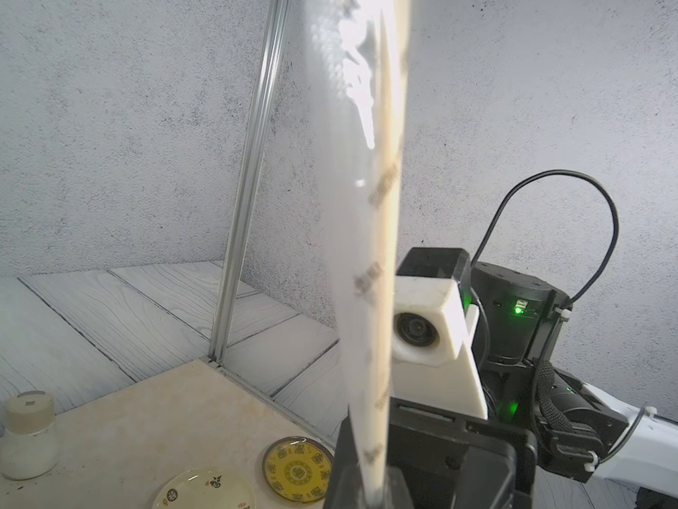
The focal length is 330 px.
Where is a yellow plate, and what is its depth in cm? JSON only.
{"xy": [297, 459], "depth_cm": 65.8}
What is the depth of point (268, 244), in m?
0.81
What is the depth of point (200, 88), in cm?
61.3
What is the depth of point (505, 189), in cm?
58.1
